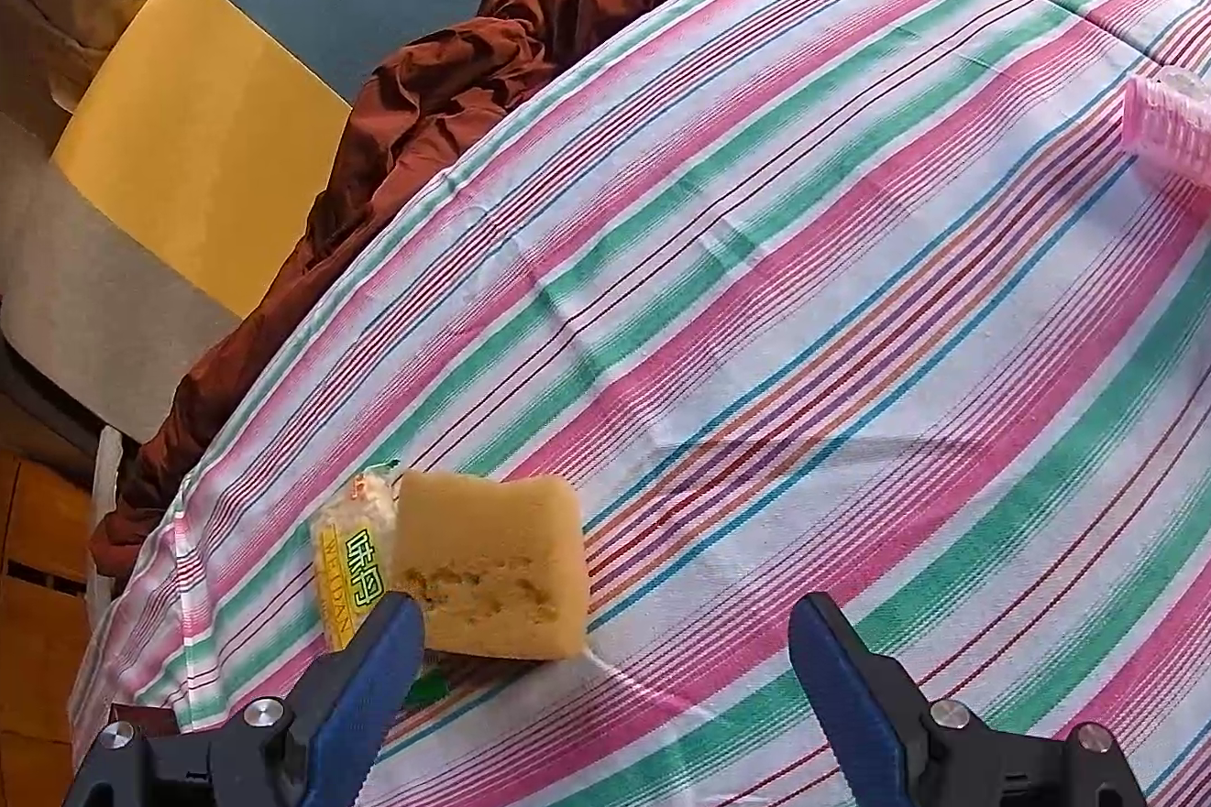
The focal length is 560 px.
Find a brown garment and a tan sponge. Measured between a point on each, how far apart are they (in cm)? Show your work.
Brown garment: at (445, 89), depth ≈ 42.4 cm
Tan sponge: at (491, 556), depth ≈ 17.0 cm
Gap in the image plane ≈ 37.1 cm
Depth gap = 42.4 − 17.0 = 25.4 cm
Straight-line distance = √(gap in the image plane² + depth gap²) = √(37.1² + 25.4²) = 45.0 cm
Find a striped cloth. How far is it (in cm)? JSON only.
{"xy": [828, 279], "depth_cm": 17.9}
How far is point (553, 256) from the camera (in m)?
0.245
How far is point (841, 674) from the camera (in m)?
0.086
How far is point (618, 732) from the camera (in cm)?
16.2
